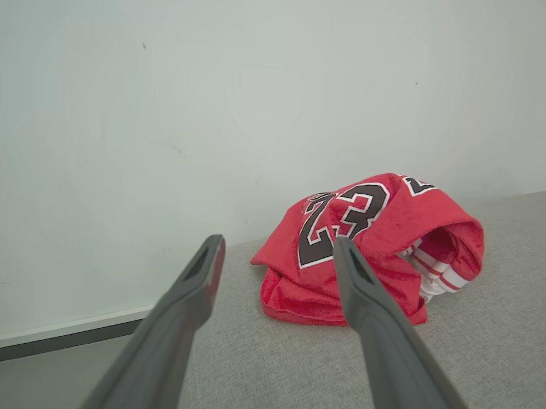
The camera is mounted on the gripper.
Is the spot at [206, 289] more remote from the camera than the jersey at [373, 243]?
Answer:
no
